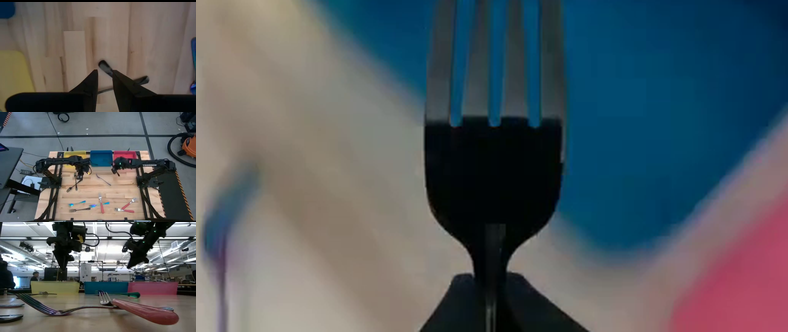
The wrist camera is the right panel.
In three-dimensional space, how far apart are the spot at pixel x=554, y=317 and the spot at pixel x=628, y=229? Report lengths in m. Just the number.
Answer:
0.178
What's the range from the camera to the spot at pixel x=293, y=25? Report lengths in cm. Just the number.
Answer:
32.9
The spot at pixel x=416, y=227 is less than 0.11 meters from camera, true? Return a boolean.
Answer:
False
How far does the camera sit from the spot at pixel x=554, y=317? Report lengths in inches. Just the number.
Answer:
3.2
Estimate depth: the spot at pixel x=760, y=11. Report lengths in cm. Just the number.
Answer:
28.8
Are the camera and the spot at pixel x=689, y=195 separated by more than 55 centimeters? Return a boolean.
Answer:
False
